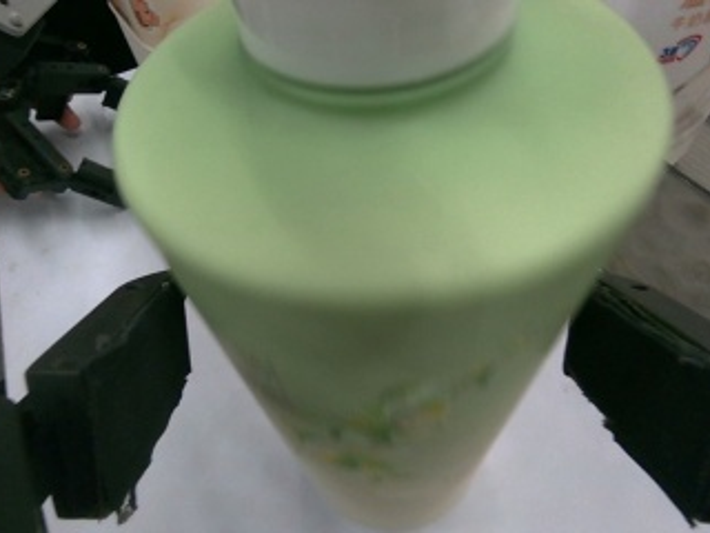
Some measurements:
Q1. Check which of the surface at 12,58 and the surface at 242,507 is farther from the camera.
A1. the surface at 12,58

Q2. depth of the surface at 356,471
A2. ~11cm

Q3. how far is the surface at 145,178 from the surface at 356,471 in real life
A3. ~8cm

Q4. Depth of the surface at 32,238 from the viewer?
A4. ~30cm

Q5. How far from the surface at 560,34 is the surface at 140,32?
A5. ~20cm

